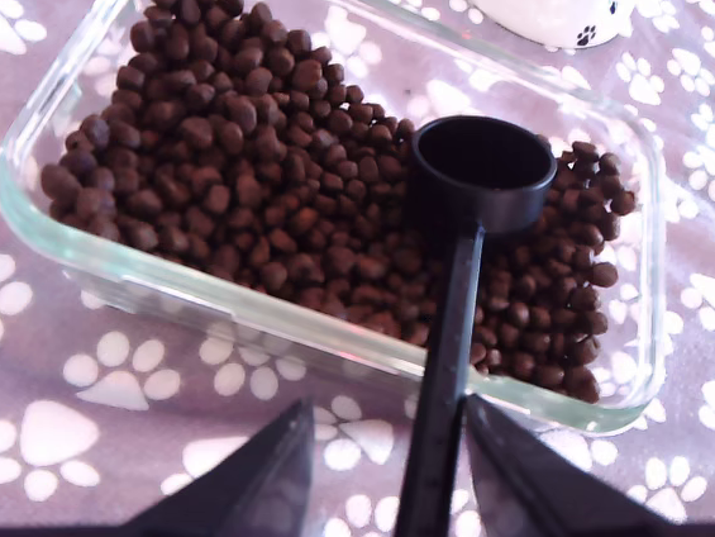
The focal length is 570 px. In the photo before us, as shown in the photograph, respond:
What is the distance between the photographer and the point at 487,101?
0.28 metres

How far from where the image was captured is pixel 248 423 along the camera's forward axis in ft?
0.59

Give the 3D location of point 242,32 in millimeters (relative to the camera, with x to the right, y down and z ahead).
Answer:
(-38, -77, 192)

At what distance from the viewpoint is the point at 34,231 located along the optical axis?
5.24 inches

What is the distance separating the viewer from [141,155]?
0.17m

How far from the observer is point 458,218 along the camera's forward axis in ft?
0.57

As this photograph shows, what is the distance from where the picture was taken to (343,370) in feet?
0.66

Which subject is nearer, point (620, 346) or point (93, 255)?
point (93, 255)

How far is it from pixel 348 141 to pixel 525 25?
0.501 ft

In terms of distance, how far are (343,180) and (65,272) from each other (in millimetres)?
96

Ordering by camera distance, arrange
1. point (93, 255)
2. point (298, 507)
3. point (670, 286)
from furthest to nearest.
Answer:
point (670, 286) > point (93, 255) > point (298, 507)

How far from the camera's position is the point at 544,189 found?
0.578 ft

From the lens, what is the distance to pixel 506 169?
0.634ft

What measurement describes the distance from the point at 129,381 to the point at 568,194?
0.531 ft

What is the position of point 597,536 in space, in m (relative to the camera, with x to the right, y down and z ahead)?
(0.030, 0.033, 0.069)

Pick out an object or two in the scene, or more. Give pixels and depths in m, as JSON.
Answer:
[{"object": "cat food", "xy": [236, 156], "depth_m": 0.173}, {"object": "black spoon", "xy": [481, 169], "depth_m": 0.198}]

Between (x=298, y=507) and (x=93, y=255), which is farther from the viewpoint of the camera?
(x=93, y=255)

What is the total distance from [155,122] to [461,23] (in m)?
0.19
